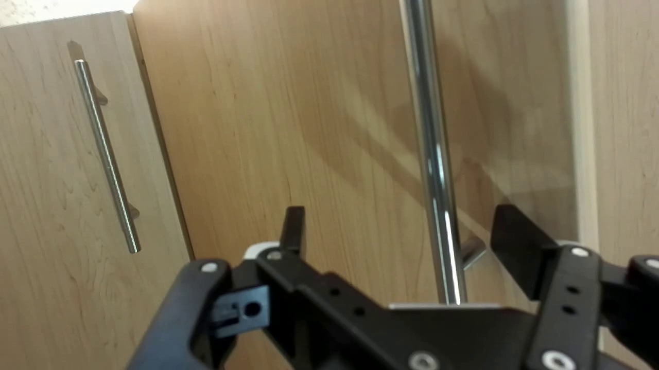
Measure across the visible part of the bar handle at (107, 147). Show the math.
Actual size ≈ 22.7 cm
Edges: (77, 43), (138, 251)
Apparent size = √((138 - 77)² + (251 - 43)²) = 217 px
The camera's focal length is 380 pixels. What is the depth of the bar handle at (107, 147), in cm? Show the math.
Distance from the camera = focal length × actual size / apparent size = 380 × 22.7 / 217 = 39.8 cm
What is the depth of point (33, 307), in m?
0.429
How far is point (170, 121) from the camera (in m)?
0.418
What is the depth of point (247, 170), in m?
0.441
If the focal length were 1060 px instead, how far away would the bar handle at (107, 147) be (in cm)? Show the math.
Distance from the camera = focal length × actual size / apparent size = 1060 × 22.7 / 217 = 110.9 cm
